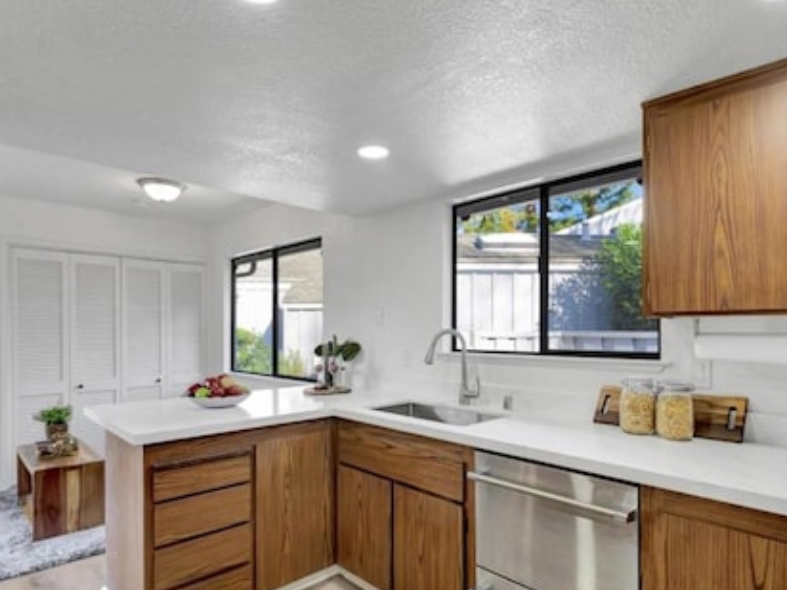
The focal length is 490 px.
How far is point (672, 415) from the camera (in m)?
1.86
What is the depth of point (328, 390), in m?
3.28
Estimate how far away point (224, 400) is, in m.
2.44
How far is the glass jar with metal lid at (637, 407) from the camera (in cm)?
195.8
